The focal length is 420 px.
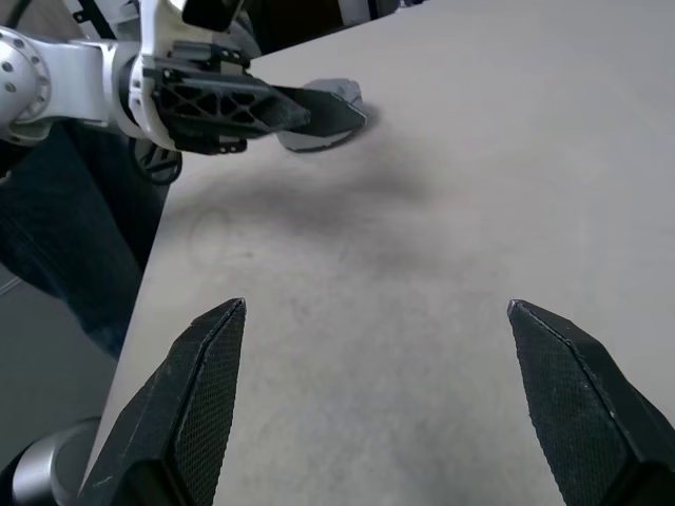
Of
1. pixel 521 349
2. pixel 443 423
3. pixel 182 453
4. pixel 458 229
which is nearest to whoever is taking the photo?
pixel 182 453

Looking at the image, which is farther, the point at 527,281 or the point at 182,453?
the point at 527,281

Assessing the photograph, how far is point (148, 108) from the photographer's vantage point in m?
0.205

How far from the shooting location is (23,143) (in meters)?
0.274

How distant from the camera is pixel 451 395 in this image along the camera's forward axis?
194 millimetres

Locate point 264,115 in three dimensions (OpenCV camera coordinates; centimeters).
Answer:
(-3.1, -6.4, 19.2)

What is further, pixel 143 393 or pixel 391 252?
pixel 391 252

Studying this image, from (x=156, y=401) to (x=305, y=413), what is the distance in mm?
151

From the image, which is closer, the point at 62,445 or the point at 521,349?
the point at 521,349

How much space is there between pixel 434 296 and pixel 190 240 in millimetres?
204

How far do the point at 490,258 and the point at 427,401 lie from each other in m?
0.092

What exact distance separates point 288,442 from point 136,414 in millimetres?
149

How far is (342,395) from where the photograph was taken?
0.209m

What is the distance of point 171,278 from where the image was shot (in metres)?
0.311

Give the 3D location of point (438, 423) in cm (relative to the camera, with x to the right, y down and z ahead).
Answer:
(4.8, 7.7, 18.7)

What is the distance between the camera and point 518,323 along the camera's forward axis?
3.97 inches

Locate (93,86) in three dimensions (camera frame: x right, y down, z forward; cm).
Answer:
(-14.7, -10.3, 25.4)

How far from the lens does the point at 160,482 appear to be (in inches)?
2.39

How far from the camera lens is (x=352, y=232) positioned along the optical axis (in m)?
0.288

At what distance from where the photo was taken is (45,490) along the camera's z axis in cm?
31.9

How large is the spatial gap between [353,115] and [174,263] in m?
0.184

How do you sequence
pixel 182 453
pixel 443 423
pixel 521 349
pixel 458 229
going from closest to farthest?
pixel 182 453
pixel 521 349
pixel 443 423
pixel 458 229
